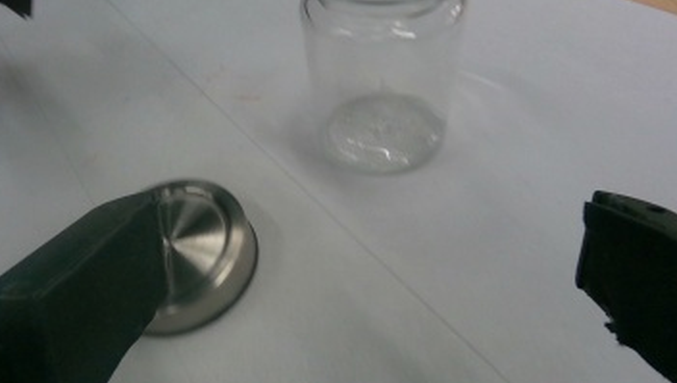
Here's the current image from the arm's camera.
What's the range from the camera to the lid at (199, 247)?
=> About 0.184 m.
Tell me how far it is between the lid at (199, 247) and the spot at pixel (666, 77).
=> About 0.298 m.
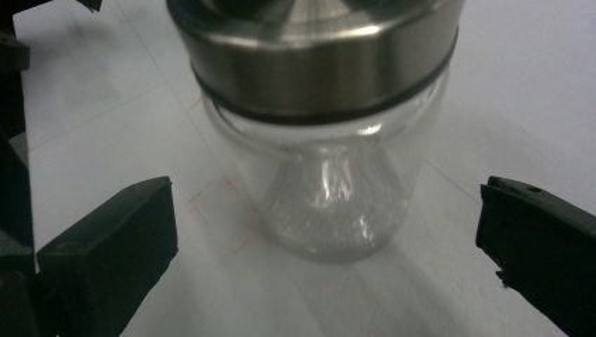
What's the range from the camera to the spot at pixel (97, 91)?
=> About 0.242 m.
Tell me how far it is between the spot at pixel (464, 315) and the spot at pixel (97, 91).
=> About 0.282 m.
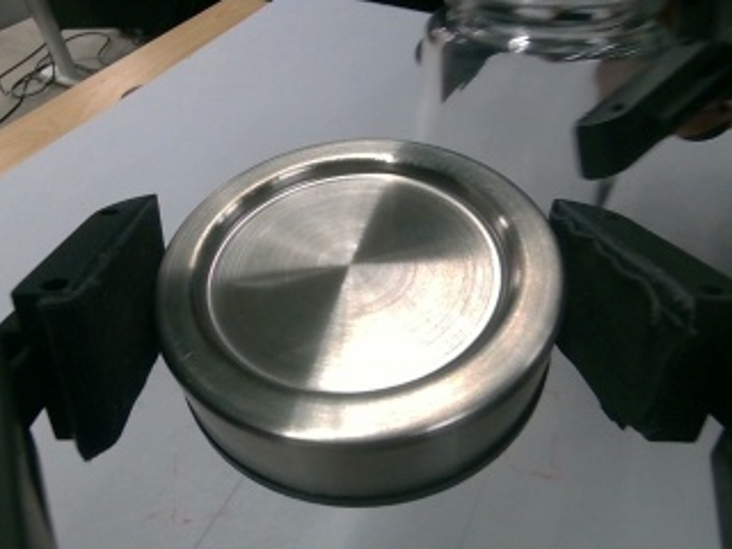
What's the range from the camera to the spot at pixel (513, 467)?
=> About 0.224 m.
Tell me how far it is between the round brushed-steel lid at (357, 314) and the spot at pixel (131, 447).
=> About 0.189 m.
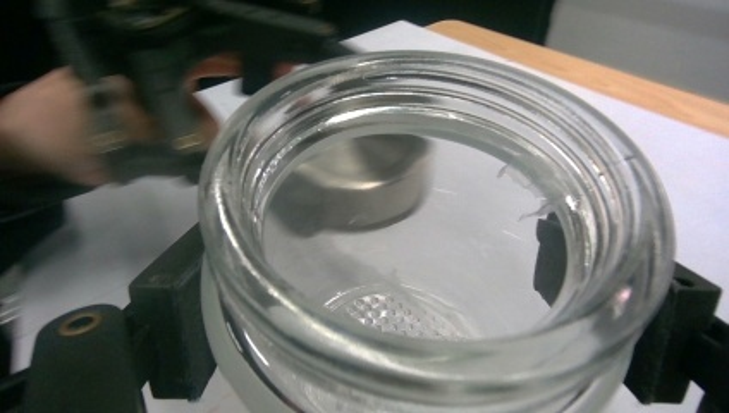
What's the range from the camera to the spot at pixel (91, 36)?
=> About 0.159 m.
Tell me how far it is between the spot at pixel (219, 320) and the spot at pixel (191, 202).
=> About 0.259 m.
